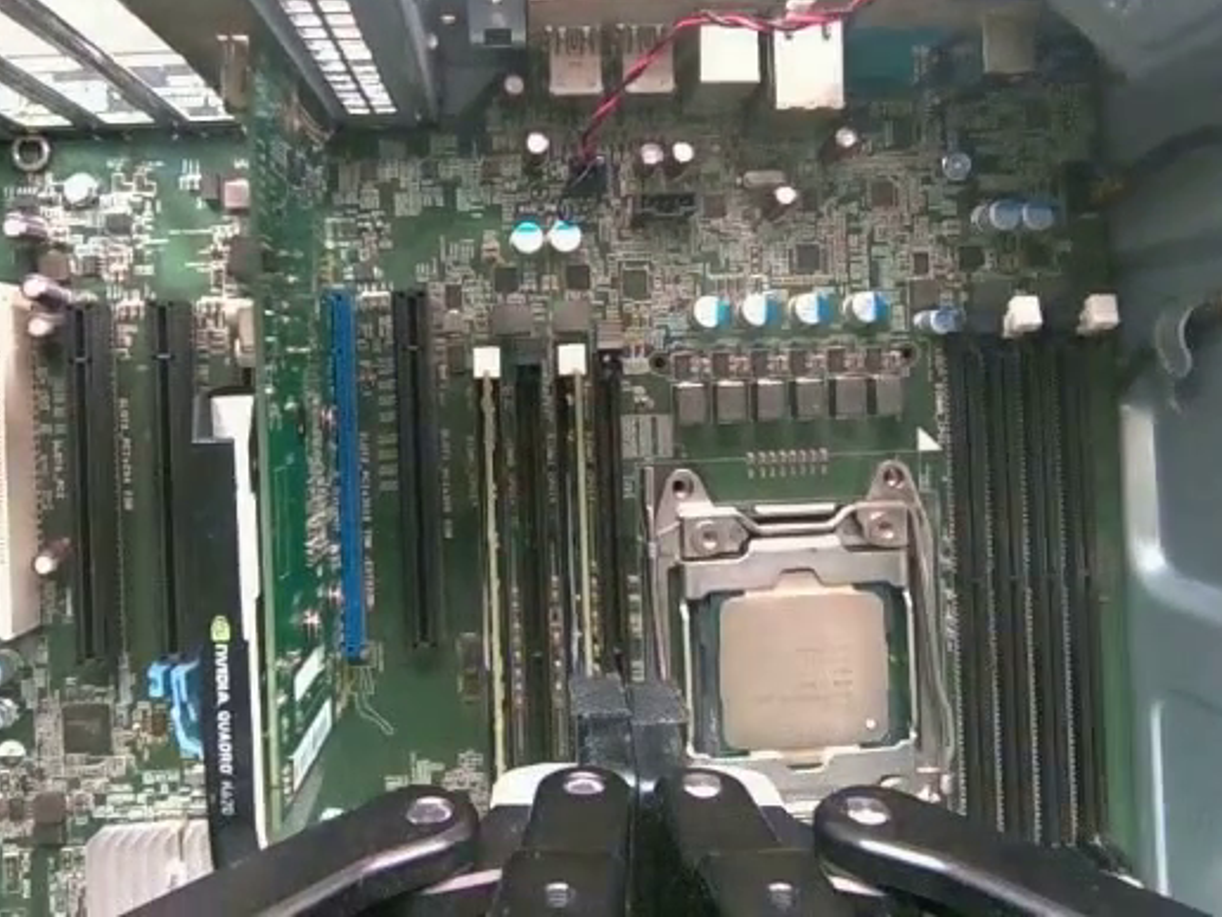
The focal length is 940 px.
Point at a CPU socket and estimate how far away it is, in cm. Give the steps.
Location: (787, 662)
Opposite edges: (653, 645), (941, 623)
Size in the image = √((941 - 653)² + (645 - 623)²) = 289 px
Actual size ≈ 7.5 cm
Depth = focal length × actual size / size in the image = 940 × 7.5 / 289 = 24.4 cm
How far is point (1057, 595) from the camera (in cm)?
24.6
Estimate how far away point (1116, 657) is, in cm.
24.8
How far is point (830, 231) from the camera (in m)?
0.248
